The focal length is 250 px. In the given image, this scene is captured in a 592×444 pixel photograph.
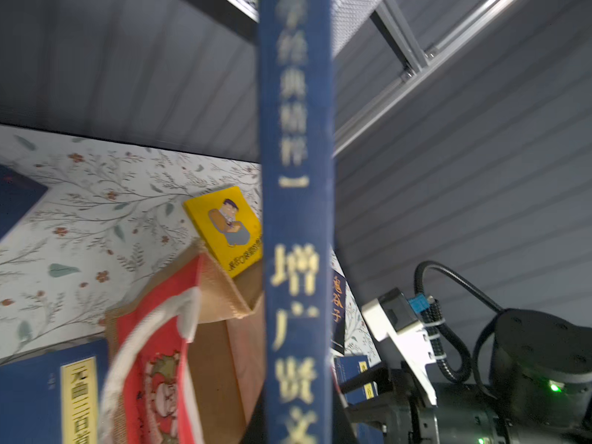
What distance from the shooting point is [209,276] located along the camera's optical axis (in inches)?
9.76

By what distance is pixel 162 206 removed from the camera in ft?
1.56

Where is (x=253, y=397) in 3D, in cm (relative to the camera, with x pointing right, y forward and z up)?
(-6.8, 39.8, -26.3)

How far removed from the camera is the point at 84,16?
30.7cm

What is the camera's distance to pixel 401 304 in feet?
0.75

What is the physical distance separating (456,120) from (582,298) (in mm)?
419

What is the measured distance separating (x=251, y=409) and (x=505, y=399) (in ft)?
1.16

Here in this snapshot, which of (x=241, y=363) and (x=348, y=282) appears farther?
(x=348, y=282)

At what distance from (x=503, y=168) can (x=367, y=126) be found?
34.5 centimetres

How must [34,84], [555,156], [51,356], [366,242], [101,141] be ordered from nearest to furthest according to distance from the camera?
1. [51,356]
2. [34,84]
3. [101,141]
4. [555,156]
5. [366,242]

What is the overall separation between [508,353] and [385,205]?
568 mm

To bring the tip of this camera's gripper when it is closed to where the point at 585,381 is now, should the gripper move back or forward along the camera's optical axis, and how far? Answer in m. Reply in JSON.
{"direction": "forward", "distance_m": 0.057}

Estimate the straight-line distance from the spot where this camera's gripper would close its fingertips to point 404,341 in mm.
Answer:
167

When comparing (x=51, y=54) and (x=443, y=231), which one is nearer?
(x=51, y=54)

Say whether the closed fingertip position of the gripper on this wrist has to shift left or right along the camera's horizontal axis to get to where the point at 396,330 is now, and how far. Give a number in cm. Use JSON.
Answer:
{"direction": "right", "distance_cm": 9.0}

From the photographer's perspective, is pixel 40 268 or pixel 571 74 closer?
pixel 40 268

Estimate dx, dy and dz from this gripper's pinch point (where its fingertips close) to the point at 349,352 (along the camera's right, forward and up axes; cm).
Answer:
(13.8, 55.4, -26.8)

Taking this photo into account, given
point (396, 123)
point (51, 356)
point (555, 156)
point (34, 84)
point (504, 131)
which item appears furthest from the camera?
point (396, 123)

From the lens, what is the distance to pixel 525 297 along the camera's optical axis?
52.9 cm

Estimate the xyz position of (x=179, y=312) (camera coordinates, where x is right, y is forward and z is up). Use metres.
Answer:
(-0.097, 0.209, -0.071)

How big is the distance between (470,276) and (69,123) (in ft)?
2.82

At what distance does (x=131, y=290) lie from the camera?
38.1 cm

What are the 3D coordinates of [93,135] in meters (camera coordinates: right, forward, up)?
(-0.371, 0.456, 0.148)

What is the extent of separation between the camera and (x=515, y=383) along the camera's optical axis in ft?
0.57

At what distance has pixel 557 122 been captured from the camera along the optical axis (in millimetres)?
487

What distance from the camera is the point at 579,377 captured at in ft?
0.50

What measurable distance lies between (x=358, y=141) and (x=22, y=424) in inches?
31.97
